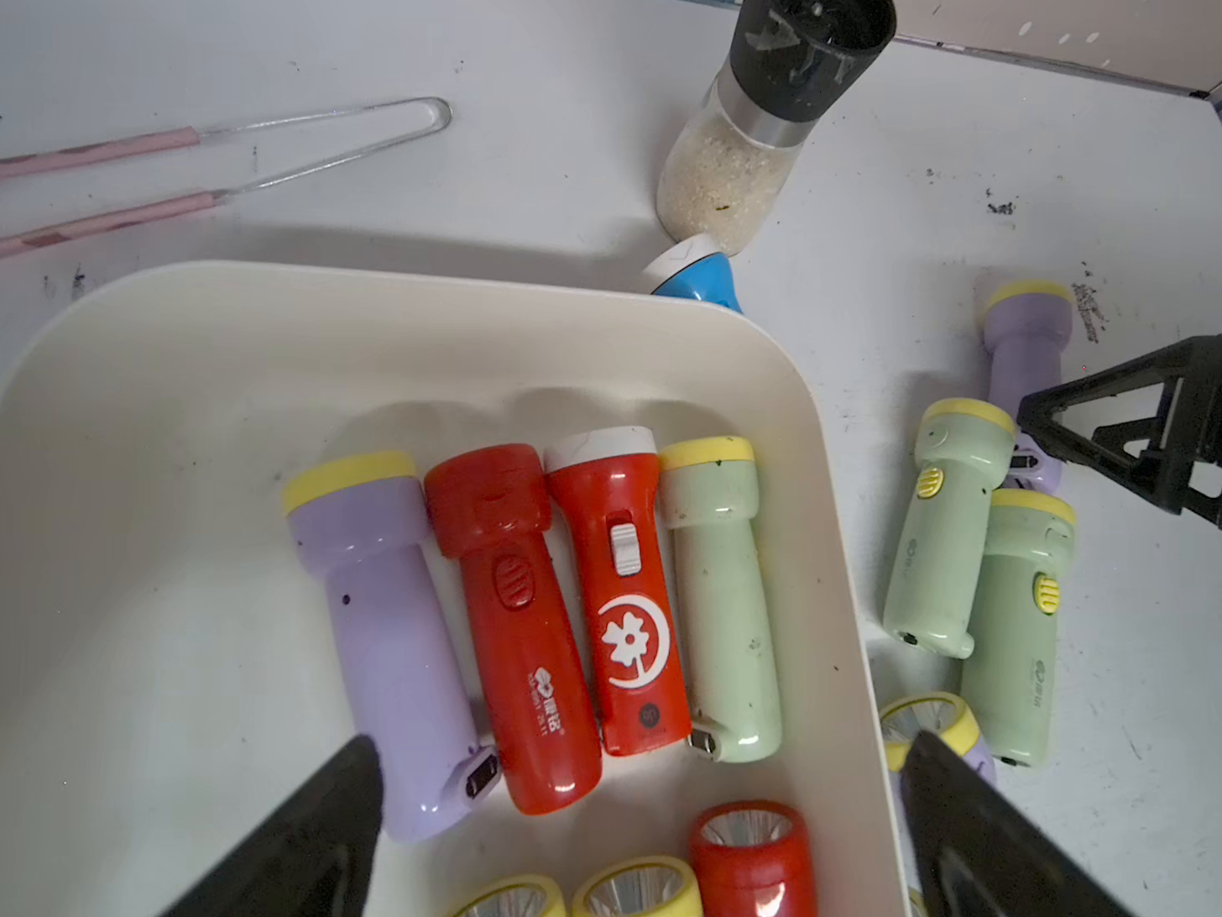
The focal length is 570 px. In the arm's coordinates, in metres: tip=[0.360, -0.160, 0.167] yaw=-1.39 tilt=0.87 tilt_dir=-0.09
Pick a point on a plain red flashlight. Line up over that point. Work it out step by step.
Plain red flashlight: at (513, 631)
Going straight down, the gripper lands at: (545, 710)
Error right in the picture ~ -0.013 m
Error up in the picture ~ 0.024 m
Picture right, in the arm's axes = (cos(yaw), sin(yaw)) = (cos(-1.39), sin(-1.39)) = (0.180, -0.984)
Picture up, in the arm's axes = (-sin(yaw), cos(yaw)) = (0.984, 0.180)
Move = error right * picture right + error up * picture up = -0.013 * (0.180, -0.984) + 0.024 * (0.984, 0.180) = (0.021, 0.017) m
New position = tip + move = (0.360, -0.160) + (0.021, 0.017) = (0.381, -0.143) m
Length of the move = sqrt(0.021**2 + 0.017**2) = 0.027 m
Lined up already (within 0.02 m)? 0.027 >= 0.02, so no
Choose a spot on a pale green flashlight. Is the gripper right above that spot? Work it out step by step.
Pale green flashlight: at (723, 605)
Going straight down, the gripper lands at: (545, 710)
Error right in the picture ~ 0.069 m
Error up in the picture ~ 0.034 m
Picture right, in the arm's axes = (cos(yaw), sin(yaw)) = (cos(-1.39), sin(-1.39)) = (0.180, -0.984)
Picture up, in the arm's axes = (-sin(yaw), cos(yaw)) = (0.984, 0.180)
Move = error right * picture right + error up * picture up = 0.069 * (0.180, -0.984) + 0.034 * (0.984, 0.180) = (0.046, -0.062) m
New position = tip + move = (0.360, -0.160) + (0.046, -0.062) = (0.406, -0.222) m
Length of the move = sqrt(0.046**2 + (-0.062)**2) = 0.077 m
Lined up (within 0.02 m)? 0.077 >= 0.02, so no
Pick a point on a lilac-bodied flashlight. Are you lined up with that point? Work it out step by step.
Lilac-bodied flashlight: at (381, 641)
Going straight down, the gripper lands at: (545, 710)
Error right in the picture ~ -0.055 m
Error up in the picture ~ 0.021 m
Picture right, in the arm's axes = (cos(yaw), sin(yaw)) = (cos(-1.39), sin(-1.39)) = (0.180, -0.984)
Picture up, in the arm's axes = (-sin(yaw), cos(yaw)) = (0.984, 0.180)
Move = error right * picture right + error up * picture up = -0.055 * (0.180, -0.984) + 0.021 * (0.984, 0.180) = (0.011, 0.058) m
New position = tip + move = (0.360, -0.160) + (0.011, 0.058) = (0.371, -0.102) m
Length of the move = sqrt(0.011**2 + 0.058**2) = 0.059 m
Lined up (within 0.02 m)? 0.059 >= 0.02, so no
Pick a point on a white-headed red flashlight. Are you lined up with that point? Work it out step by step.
White-headed red flashlight: at (625, 605)
Going straight down, the gripper lands at: (545, 710)
Error right in the picture ~ 0.029 m
Error up in the picture ~ 0.033 m
Picture right, in the arm's axes = (cos(yaw), sin(yaw)) = (cos(-1.39), sin(-1.39)) = (0.180, -0.984)
Picture up, in the arm's axes = (-sin(yaw), cos(yaw)) = (0.984, 0.180)
Move = error right * picture right + error up * picture up = 0.029 * (0.180, -0.984) + 0.033 * (0.984, 0.180) = (0.038, -0.023) m
New position = tip + move = (0.360, -0.160) + (0.038, -0.023) = (0.398, -0.183) m
Length of the move = sqrt(0.038**2 + (-0.023)**2) = 0.044 m
Lined up (within 0.02 m)? 0.044 >= 0.02, so no
